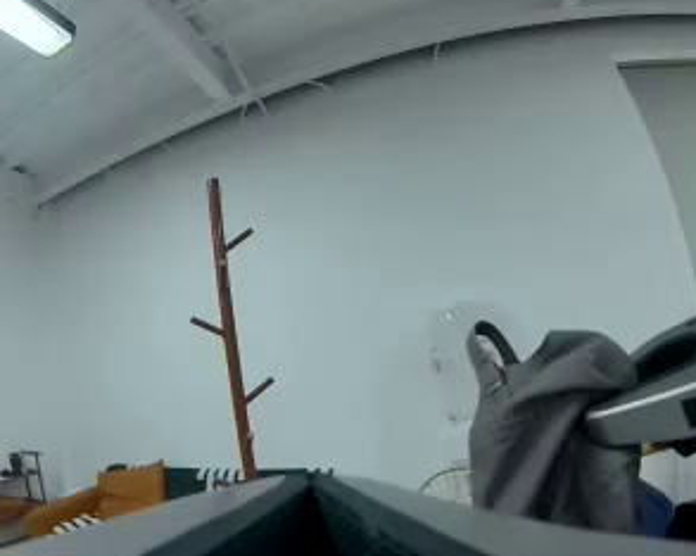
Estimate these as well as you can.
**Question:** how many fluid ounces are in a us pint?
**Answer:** there are 16 us fluid ounces in a us pint.

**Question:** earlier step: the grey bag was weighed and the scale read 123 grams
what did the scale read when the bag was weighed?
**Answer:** 123 grams

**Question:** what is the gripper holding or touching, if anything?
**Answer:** it's hard to be sure, but nothing is clearly held between the dark jaws at the bottom of the view.

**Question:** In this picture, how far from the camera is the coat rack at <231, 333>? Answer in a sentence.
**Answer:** From the lens, the coat rack at <231, 333> is about 0.82 metres away.

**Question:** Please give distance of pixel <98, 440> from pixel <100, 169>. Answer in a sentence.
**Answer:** From pixel <98, 440> to pixel <100, 169> it is 1.90 metres.

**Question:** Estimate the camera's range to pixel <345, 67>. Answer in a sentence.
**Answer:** From where the picture was taken, pixel <345, 67> is about 1.83 metres away.

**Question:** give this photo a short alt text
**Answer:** wooden coat rack and grey fabric item by a pale wall

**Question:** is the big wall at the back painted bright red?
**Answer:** no, the wall is a pale whitish grey.

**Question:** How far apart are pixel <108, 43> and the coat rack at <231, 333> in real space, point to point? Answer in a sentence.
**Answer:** The distance from pixel <108, 43> to the coat rack at <231, 333> is 1.73 metres.

